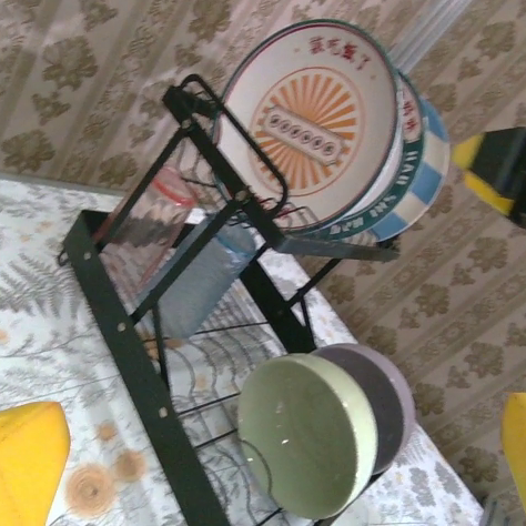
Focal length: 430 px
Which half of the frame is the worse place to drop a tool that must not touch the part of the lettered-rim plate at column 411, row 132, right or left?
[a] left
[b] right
b
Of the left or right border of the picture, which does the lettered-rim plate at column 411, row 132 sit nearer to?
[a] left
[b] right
b
